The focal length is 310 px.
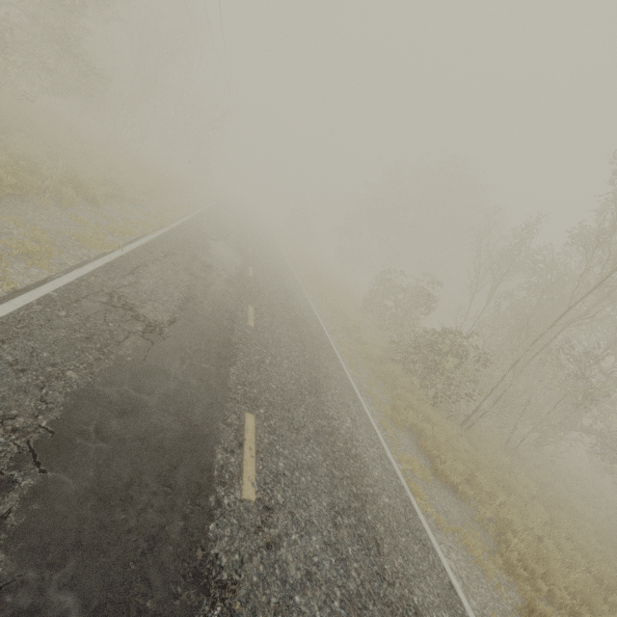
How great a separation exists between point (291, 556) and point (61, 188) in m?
10.4

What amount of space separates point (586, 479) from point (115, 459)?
78.9ft

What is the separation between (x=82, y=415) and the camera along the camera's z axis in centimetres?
337

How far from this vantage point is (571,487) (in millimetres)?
13828

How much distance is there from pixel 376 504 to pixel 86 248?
313 inches

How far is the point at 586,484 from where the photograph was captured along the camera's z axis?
53.8ft

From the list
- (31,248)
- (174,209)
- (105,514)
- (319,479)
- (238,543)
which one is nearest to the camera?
(105,514)

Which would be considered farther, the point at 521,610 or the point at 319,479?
the point at 521,610

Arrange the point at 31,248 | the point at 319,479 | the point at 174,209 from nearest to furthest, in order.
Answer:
the point at 319,479 < the point at 31,248 < the point at 174,209

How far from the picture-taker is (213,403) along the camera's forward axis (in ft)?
15.5

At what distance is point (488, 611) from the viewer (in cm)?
479

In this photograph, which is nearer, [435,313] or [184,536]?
[184,536]

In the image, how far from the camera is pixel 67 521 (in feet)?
8.23

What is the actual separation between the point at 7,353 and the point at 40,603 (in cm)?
266

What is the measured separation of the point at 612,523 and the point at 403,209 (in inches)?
1124

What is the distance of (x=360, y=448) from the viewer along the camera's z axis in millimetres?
6250

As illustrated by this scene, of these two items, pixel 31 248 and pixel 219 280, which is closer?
pixel 31 248

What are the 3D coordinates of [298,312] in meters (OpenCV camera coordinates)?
(-0.41, 0.17, 12.43)

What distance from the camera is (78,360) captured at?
13.1 feet

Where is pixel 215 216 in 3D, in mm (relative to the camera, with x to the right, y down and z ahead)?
(-6526, -6458, 21641)

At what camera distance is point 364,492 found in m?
5.12
